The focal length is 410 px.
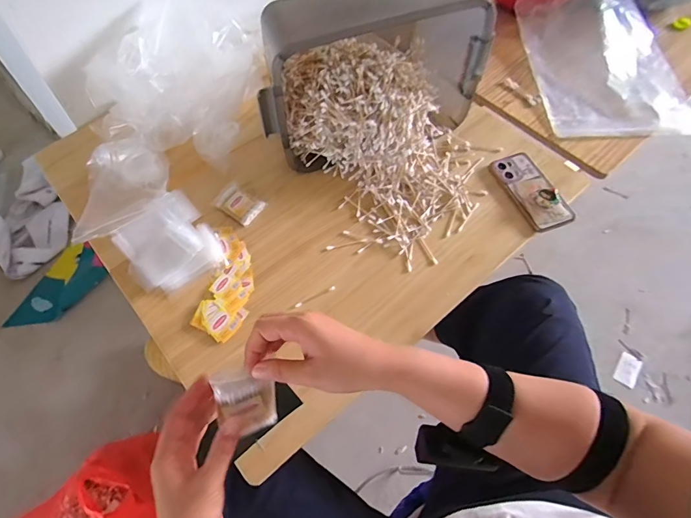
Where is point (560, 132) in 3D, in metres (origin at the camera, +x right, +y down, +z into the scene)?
(0.439, -0.262, 0.901)

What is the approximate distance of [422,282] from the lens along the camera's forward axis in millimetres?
711

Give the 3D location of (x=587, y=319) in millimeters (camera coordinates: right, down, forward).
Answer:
(730, 185, 1341)

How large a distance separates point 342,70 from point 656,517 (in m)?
0.675

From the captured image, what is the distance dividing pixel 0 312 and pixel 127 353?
46.3 centimetres

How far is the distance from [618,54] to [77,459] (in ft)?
5.368

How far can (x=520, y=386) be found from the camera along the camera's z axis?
37.1 cm

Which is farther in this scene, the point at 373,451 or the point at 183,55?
the point at 373,451

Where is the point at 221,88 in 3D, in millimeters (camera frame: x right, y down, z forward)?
(-230, -315, 736)

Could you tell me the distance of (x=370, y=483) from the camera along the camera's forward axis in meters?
1.030

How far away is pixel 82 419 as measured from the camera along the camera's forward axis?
1.041 meters

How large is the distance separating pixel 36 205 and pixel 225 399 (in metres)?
1.365

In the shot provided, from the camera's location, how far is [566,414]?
0.352 meters

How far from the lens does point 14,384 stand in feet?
3.542

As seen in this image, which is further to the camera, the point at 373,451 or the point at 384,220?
the point at 373,451

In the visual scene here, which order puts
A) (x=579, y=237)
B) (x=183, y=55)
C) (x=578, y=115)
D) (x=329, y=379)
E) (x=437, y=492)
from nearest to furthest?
(x=329, y=379) < (x=437, y=492) < (x=183, y=55) < (x=578, y=115) < (x=579, y=237)

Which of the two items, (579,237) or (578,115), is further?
(579,237)

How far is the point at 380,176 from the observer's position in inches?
30.50

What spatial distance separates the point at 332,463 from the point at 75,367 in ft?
2.507

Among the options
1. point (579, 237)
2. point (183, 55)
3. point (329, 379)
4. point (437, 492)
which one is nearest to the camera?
point (329, 379)

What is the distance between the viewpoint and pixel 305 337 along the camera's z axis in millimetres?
354

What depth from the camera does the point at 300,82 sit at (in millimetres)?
706

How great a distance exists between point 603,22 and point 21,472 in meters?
1.786
